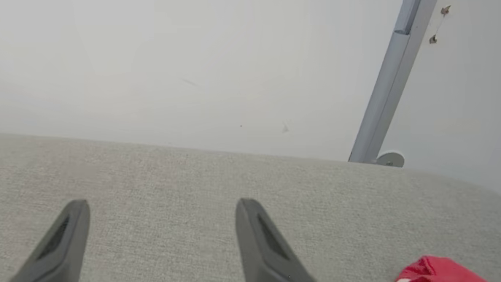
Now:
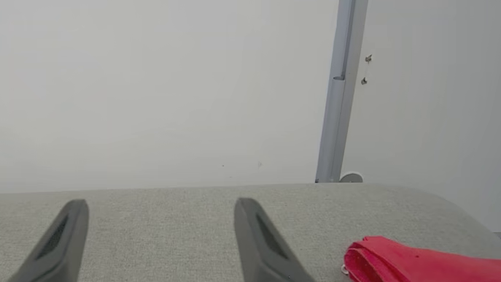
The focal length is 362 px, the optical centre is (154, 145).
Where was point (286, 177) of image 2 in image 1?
[313, 148]
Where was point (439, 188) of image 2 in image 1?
[490, 180]
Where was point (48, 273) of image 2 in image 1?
on the gripper
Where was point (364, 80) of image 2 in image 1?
[433, 38]
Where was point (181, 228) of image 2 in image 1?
[172, 206]
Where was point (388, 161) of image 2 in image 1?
[437, 142]
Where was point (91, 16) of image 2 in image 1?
out of view
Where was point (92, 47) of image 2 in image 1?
out of view
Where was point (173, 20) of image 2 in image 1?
out of view
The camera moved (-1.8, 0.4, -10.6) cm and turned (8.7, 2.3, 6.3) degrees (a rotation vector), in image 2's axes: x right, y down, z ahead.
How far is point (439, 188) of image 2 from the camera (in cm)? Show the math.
Same point in image 1: (490, 180)
Lens distortion: too large to triangulate
Estimated depth ≈ 71.0 cm
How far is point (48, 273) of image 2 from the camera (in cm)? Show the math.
Same point in image 1: it moves with the camera, so can't triangulate
Estimated depth ≈ 8.3 cm
